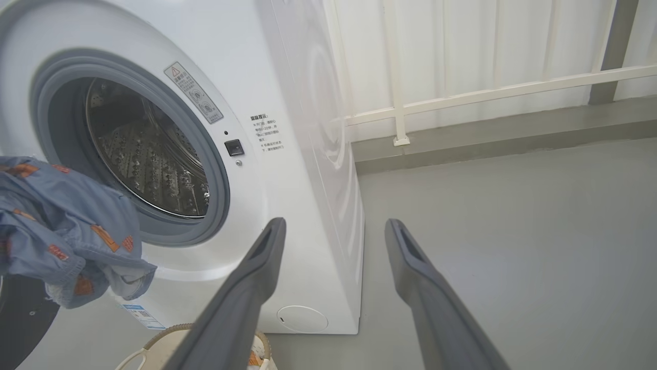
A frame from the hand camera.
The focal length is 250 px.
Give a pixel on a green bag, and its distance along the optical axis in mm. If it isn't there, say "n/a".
n/a

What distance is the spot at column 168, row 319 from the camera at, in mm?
624 mm

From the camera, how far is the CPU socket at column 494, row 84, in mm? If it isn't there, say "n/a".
n/a

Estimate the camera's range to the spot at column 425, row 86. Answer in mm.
1140 mm

